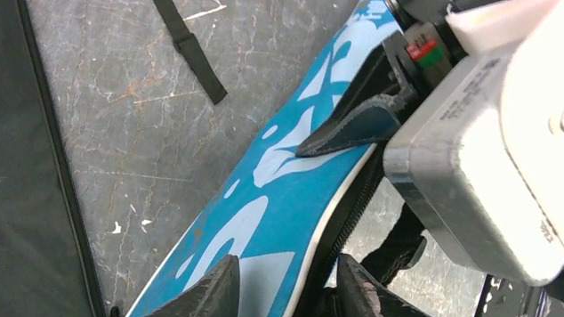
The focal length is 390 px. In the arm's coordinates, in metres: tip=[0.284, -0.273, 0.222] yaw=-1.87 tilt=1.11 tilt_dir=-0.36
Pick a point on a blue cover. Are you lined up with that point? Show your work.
Blue cover: pixel (259, 223)
Spot straight below the gripper: (287, 262)
Gap right in the image: about -0.010 m
Gap up in the image: about 0.022 m
Image right, in the arm's axes = (cos(yaw), sin(yaw)) = (cos(-1.87), sin(-1.87)) = (-0.295, -0.956)
Image up, in the arm's axes = (-sin(yaw), cos(yaw)) = (0.956, -0.295)
Move = gap right * image right + gap up * image up = -0.010 * (-0.295, -0.956) + 0.022 * (0.956, -0.295) = (0.024, 0.003) m
Goal = tip + move = (0.284, -0.273) + (0.024, 0.003) = (0.308, -0.270) m
Distance to move = sqrt(0.024^2 + 0.003^2) = 0.024 m
Lined up (within 0.02 m)? 0.024 >= 0.02, so no
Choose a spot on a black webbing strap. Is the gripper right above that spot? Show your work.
Black webbing strap: pixel (188, 48)
Spot straight below the gripper: (287, 262)
Gap right in the image: about -0.075 m
Gap up in the image: about 0.231 m
Image right, in the arm's axes = (cos(yaw), sin(yaw)) = (cos(-1.87), sin(-1.87)) = (-0.295, -0.956)
Image up, in the arm's axes = (-sin(yaw), cos(yaw)) = (0.956, -0.295)
Move = gap right * image right + gap up * image up = -0.075 * (-0.295, -0.956) + 0.231 * (0.956, -0.295) = (0.243, 0.004) m
Goal = tip + move = (0.284, -0.273) + (0.243, 0.004) = (0.527, -0.269) m
Distance to move = sqrt(0.243^2 + 0.004^2) = 0.243 m
Lined up (within 0.02 m)? 0.243 >= 0.02, so no
